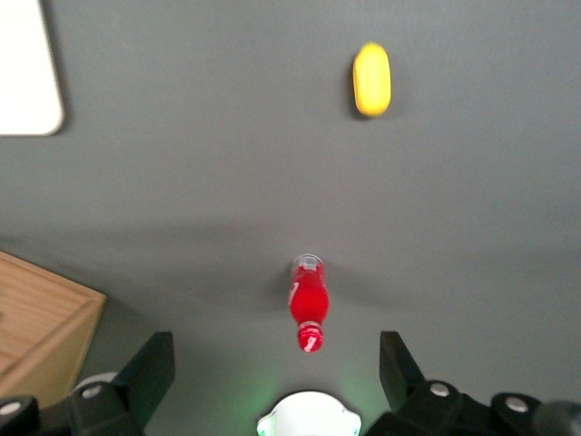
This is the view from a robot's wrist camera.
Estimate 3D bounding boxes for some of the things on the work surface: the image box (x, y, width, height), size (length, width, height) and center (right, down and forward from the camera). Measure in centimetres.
- red bottle: [289, 254, 40, 98], [4.9, 2.8, 19.6], [2.3, 9.4, 45.1] cm

